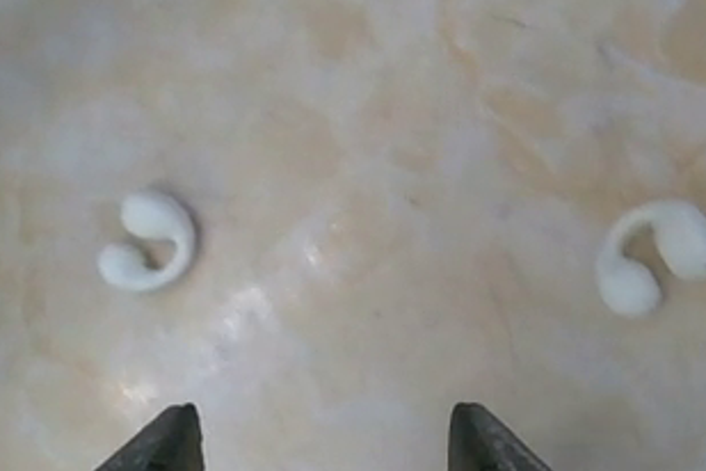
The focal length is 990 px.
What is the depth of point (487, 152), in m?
0.240
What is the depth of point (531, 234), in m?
0.233
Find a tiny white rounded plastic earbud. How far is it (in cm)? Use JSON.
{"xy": [154, 213], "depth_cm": 25.7}
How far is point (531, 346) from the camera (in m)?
0.228
